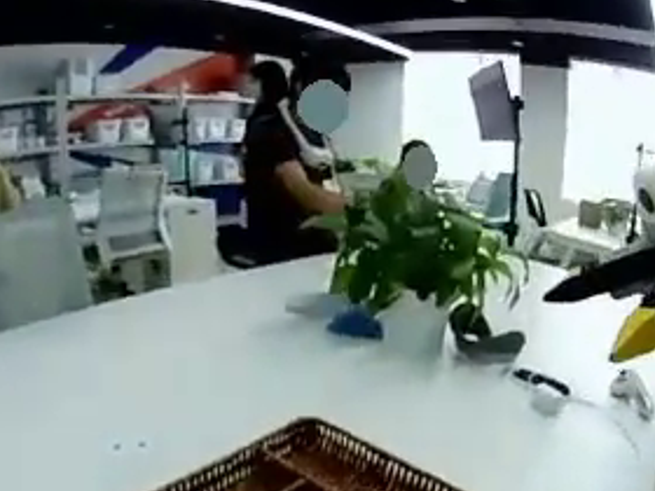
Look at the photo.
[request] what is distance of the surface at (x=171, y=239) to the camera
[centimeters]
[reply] 308.5 centimeters
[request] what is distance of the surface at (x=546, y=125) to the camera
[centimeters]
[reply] 530.7 centimeters
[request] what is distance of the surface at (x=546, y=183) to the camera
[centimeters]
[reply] 532.4 centimeters
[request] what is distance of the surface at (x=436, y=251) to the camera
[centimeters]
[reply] 88.2 centimeters
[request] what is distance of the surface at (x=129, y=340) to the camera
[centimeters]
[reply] 92.9 centimeters
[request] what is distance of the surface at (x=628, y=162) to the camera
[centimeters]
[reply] 462.3 centimeters
